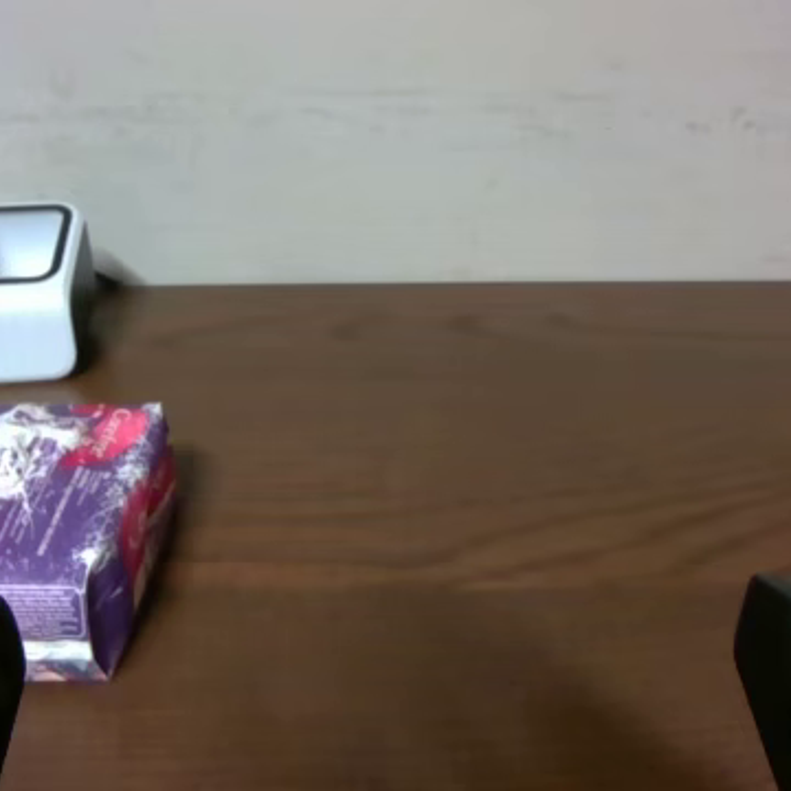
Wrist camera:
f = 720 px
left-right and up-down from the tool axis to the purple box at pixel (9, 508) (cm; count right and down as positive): -13.8, 8.4
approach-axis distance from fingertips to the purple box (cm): 15.9
